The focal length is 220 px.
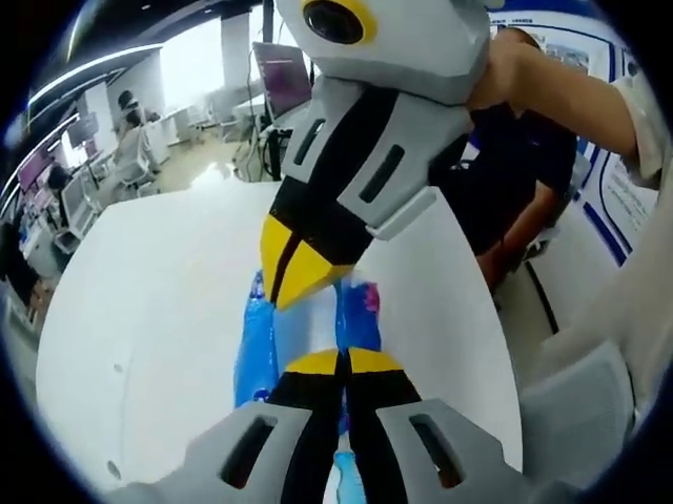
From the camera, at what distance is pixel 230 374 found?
0.694 feet

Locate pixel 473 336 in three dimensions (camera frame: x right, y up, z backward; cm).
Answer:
(17.9, -12.0, -25.3)

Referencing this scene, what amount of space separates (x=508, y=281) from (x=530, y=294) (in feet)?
0.75

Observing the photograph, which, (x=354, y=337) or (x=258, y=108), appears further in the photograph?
(x=258, y=108)

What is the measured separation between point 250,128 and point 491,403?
2363 millimetres

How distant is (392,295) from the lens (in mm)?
300

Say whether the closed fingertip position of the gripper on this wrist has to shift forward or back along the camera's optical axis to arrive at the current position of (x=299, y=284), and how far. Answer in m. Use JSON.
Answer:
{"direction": "back", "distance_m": 0.024}

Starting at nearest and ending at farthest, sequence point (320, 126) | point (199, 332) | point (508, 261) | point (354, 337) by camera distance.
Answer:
point (320, 126), point (354, 337), point (199, 332), point (508, 261)

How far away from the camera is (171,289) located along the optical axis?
28.4 centimetres

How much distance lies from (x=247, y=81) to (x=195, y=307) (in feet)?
14.26

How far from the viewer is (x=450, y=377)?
21.7 cm

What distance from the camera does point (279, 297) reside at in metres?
0.11

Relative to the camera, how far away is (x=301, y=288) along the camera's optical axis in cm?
10.0

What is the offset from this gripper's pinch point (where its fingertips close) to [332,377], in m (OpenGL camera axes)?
(-0.002, -0.001, 0.046)

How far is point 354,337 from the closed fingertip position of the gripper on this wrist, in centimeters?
0.9

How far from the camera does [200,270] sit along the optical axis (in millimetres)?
315

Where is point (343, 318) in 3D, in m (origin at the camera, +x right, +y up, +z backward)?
(-0.001, -0.041, -0.129)

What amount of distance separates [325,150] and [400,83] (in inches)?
1.79

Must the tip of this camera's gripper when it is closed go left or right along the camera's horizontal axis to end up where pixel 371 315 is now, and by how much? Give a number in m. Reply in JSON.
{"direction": "right", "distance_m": 0.020}

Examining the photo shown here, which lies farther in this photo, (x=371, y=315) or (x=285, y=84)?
(x=285, y=84)

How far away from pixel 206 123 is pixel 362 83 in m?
4.46

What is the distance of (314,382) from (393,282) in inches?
10.07

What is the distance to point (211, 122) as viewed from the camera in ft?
9.91

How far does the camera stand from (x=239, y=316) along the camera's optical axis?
267 millimetres

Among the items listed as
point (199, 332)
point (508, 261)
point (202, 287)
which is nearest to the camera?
point (199, 332)

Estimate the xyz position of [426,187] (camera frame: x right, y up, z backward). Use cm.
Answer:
(3.1, 2.4, -7.8)
